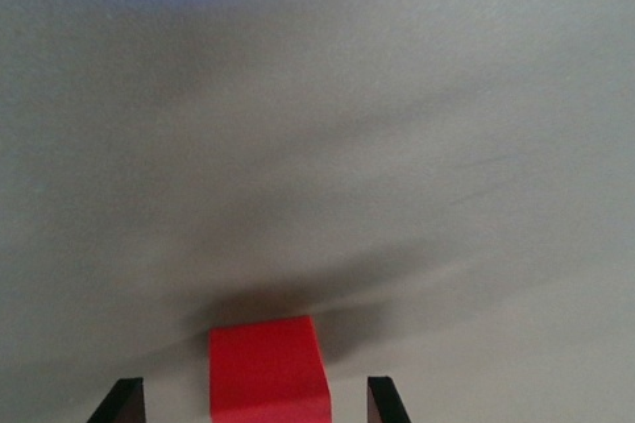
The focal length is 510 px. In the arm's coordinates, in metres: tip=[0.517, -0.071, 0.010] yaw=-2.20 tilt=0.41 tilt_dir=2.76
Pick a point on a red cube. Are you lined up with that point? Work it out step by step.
Red cube: pixel (270, 401)
Spot straight below the gripper: (255, 395)
Offset right in the image ≈ 0.004 m
Offset up in the image ≈ 0.014 m
Image right, in the arm's axes = (cos(yaw), sin(yaw)) = (cos(-2.20), sin(-2.20)) = (-0.589, -0.808)
Image up, in the arm's axes = (-sin(yaw), cos(yaw)) = (0.808, -0.589)
Move = offset right * image right + offset up * image up = 0.004 * (-0.589, -0.808) + 0.014 * (0.808, -0.589) = (0.009, -0.011) m
Target = tip + move = (0.517, -0.071) + (0.009, -0.011) = (0.526, -0.082) m
Distance to move = sqrt(0.009^2 + (-0.011)^2) = 0.014 m
Lined up (within 0.02 m)? 0.014 < 0.02, so yes
